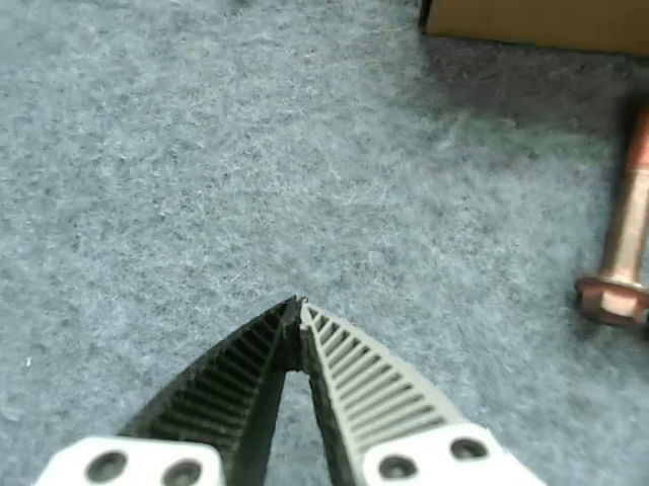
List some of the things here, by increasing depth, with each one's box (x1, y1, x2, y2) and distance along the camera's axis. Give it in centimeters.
copper hex bolt: [575, 106, 649, 326], 12.9 cm
brown cardboard box: [420, 0, 649, 56], 14.3 cm

